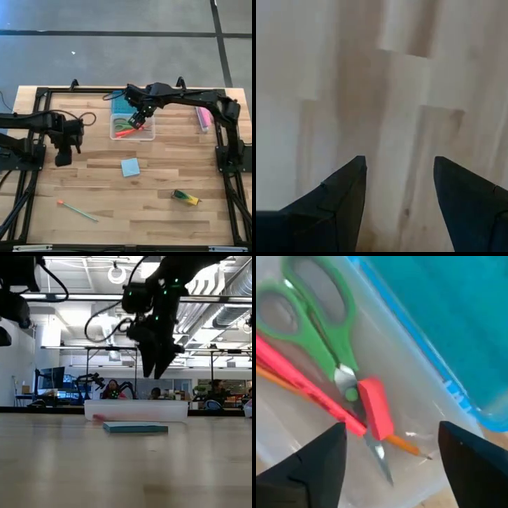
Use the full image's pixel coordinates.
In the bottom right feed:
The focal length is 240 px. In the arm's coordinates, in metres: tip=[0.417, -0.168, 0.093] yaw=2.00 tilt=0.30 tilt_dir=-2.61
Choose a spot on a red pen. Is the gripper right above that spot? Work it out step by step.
Red pen: pixel (279, 360)
Spot straight below the gripper: (389, 406)
Offset right in the picture ~ -0.085 m
Offset up in the picture ~ 0.037 m
Picture right, in the arm's axes = (cos(yaw), sin(yaw)) = (cos(2.00), sin(2.00)) = (-0.416, 0.909)
Picture up, in the arm's axes = (-sin(yaw), cos(yaw)) = (-0.909, -0.416)
Move = offset right * picture right + offset up * picture up = -0.085 * (-0.416, 0.909) + 0.037 * (-0.909, -0.416) = (0.002, -0.093) m
New position = tip + move = (0.417, -0.168) + (0.002, -0.093) = (0.419, -0.261) m
Length of the move = sqrt(0.002**2 + (-0.093)**2) = 0.093 m
Lined up (within 0.02 m)? 0.093 >= 0.02, so no
